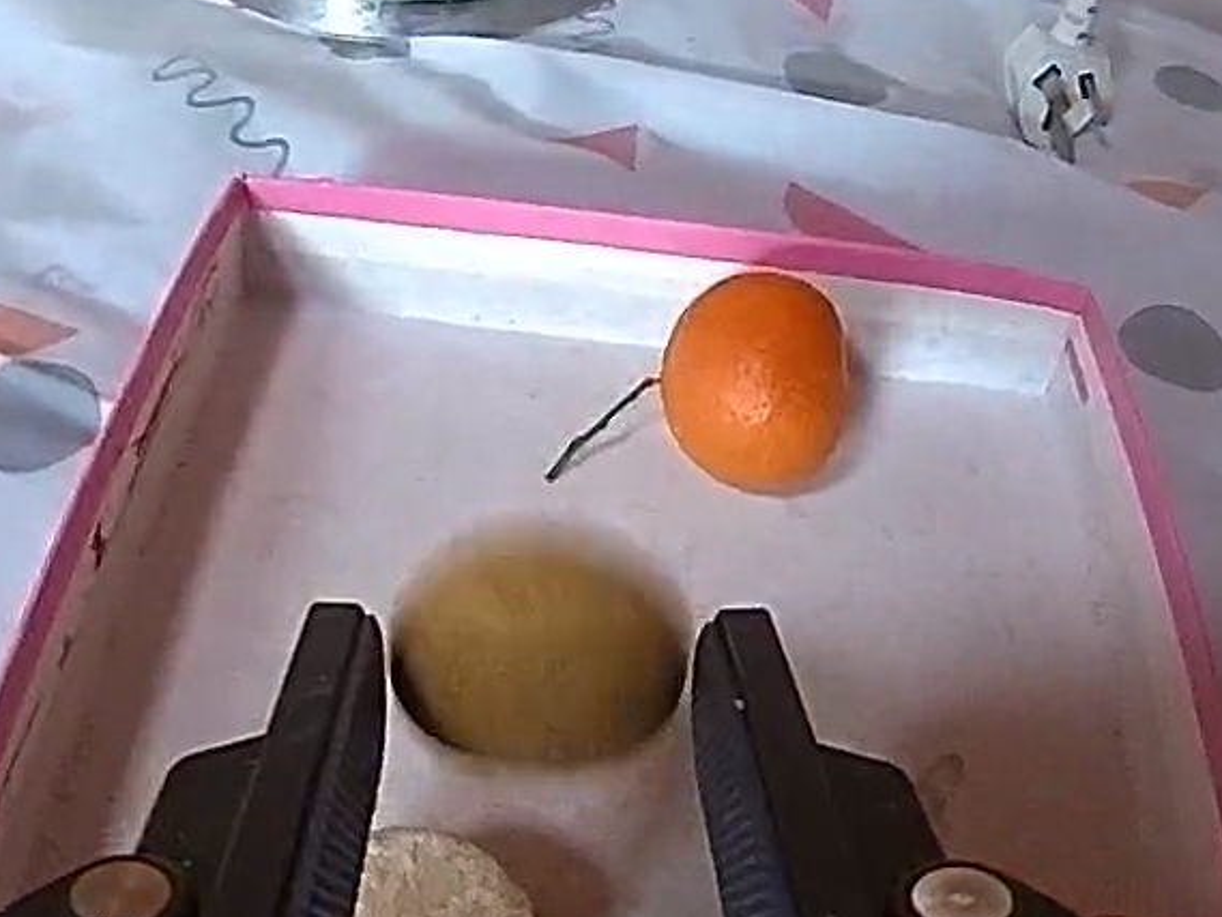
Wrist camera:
Query: If a hand at the photo's centre retreats from the pink-rimmed tray at x=1173, y=580, does it go left or right?
Result: Left.
Query: If you scanned the image starting at its right edge, which would you reach last, the tan round fruit at x=535, y=649 or the orange at x=754, y=381?
Result: The tan round fruit.
Query: If the tan round fruit at x=535, y=649 were nudged slightly to the right in the image, would the gap between it and the orange at x=754, y=381 in the photo shrink?
Result: Yes.
